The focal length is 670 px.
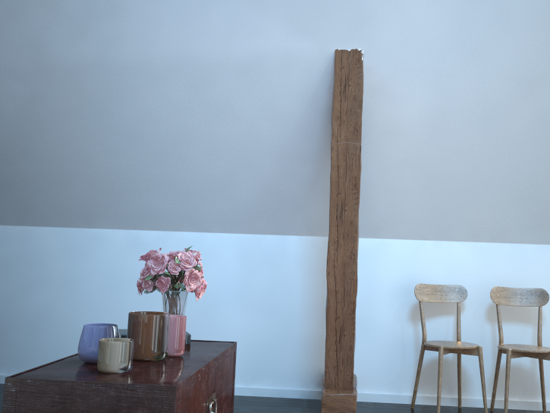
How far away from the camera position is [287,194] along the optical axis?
3.93 m

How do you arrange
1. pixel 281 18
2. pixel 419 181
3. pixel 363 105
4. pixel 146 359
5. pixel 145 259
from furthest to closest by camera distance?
pixel 419 181 → pixel 363 105 → pixel 281 18 → pixel 145 259 → pixel 146 359

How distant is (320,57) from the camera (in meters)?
3.40

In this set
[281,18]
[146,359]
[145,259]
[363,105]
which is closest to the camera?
[146,359]

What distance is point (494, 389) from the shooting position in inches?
149

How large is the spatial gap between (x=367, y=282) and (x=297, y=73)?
1.35 meters

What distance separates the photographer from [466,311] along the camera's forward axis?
396 centimetres

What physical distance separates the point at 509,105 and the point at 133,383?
2.55 metres

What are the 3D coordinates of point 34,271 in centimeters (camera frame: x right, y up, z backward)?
(-148, -40, -425)

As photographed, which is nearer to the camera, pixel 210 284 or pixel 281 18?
pixel 281 18

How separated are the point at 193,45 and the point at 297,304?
64.5 inches

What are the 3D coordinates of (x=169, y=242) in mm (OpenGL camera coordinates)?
(-644, -219, -4175)

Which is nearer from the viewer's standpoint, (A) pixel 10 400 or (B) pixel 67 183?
(A) pixel 10 400

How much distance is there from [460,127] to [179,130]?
1535mm

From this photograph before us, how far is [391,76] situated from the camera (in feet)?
11.2

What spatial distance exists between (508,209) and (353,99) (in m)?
1.19

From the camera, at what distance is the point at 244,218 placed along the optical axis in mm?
4061

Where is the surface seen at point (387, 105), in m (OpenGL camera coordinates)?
(0.59, 0.53, -3.52)

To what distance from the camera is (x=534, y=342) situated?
12.8 ft

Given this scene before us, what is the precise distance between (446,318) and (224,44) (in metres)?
2.03

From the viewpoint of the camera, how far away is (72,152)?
12.8ft

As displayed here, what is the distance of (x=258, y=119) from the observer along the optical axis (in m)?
3.65

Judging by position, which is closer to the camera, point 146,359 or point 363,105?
point 146,359
